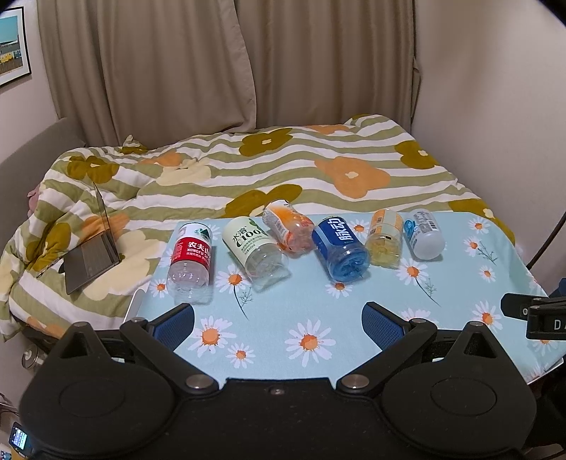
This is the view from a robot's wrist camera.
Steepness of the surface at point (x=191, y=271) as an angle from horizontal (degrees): 64
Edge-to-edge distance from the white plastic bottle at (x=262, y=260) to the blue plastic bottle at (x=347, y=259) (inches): 1.8
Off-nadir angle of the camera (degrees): 49
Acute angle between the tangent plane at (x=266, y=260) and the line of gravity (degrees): 19
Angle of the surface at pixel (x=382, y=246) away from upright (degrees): 3
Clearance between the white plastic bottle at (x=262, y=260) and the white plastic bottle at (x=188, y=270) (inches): 0.9
